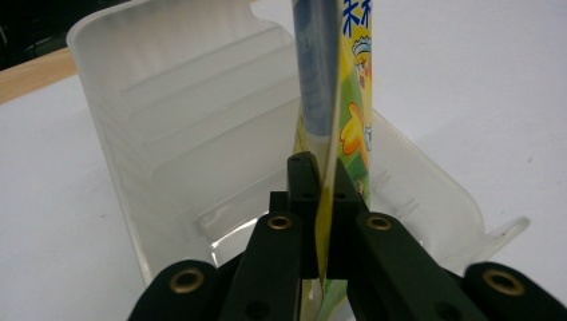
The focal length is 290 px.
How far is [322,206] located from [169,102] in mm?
189

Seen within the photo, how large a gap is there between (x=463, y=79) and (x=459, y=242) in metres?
0.159

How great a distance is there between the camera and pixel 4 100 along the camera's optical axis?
0.313 meters

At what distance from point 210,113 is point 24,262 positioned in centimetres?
16.3

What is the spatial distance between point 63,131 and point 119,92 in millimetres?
92

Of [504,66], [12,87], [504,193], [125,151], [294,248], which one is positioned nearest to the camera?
[294,248]

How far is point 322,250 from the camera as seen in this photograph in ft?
0.262

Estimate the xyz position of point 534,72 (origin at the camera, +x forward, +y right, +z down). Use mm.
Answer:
(265, 231, -81)

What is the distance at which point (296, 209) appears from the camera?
81mm

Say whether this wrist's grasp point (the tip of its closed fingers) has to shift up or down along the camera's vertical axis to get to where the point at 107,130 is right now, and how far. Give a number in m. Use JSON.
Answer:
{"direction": "up", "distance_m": 0.023}

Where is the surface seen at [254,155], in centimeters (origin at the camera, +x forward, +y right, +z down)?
(22.4, -2.2, -0.4)

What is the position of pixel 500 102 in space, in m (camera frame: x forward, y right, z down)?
(0.249, 0.188, -0.051)

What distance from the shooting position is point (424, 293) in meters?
0.051

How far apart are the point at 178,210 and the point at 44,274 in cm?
9.4

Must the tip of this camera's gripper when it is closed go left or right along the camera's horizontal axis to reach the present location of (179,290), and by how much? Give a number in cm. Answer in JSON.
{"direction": "left", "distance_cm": 2.9}

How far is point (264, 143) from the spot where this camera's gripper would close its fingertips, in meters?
0.119

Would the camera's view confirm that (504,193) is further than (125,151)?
Yes

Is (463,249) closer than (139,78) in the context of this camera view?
Yes

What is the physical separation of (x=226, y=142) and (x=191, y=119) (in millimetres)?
33

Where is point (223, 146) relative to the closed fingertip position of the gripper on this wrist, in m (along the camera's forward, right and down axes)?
(0.111, -0.056, -0.019)

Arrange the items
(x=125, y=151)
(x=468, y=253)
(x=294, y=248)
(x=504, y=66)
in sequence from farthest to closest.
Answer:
(x=504, y=66), (x=468, y=253), (x=125, y=151), (x=294, y=248)

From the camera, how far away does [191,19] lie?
0.719 ft

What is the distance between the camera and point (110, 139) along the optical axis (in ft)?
0.477

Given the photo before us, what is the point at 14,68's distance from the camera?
344mm

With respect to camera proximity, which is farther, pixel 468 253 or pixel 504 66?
pixel 504 66

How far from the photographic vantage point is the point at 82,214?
0.212 metres

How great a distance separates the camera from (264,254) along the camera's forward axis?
6.3cm
